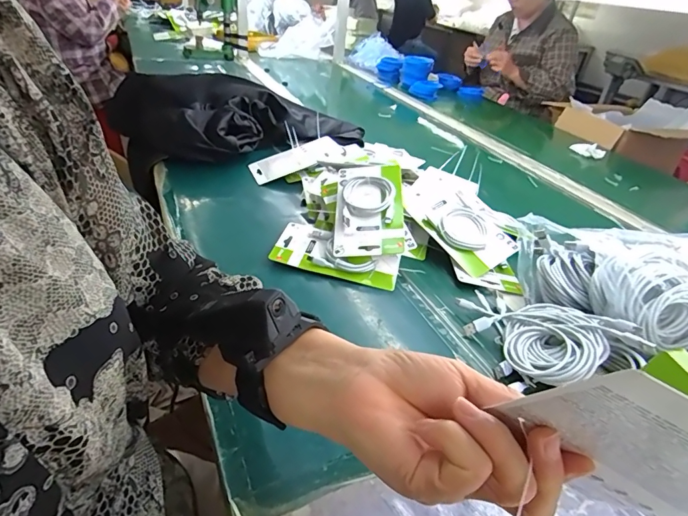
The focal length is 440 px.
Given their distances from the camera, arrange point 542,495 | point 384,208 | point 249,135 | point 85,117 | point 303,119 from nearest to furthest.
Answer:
point 542,495
point 85,117
point 384,208
point 249,135
point 303,119

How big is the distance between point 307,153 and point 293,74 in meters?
1.414

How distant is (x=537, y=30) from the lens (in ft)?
5.872

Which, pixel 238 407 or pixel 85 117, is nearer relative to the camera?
pixel 85 117

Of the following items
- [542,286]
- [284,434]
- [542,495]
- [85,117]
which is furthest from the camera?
[542,286]

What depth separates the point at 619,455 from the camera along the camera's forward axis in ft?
0.612

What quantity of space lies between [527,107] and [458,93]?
28.8cm

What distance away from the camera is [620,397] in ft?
0.481

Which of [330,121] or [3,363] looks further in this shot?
[330,121]

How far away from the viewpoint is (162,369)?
33.3 centimetres

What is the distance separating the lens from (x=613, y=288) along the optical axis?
0.476 metres

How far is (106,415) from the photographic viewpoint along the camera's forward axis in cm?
23.1

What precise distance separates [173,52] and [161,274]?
1922 mm

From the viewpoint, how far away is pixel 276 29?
2444 millimetres

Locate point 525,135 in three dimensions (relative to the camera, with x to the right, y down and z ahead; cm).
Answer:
(72.1, -48.8, 173.5)

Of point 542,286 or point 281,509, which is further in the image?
point 542,286

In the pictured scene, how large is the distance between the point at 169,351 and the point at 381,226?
0.380 metres

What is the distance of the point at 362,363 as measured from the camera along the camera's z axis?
0.835ft

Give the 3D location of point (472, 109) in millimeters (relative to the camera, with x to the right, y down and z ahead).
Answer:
(565, -656, 1923)

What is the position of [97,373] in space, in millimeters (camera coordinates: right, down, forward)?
(-123, 58, 218)

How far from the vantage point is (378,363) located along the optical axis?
0.251 m

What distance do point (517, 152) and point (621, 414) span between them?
44.32 inches

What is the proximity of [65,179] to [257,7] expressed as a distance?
262.7cm
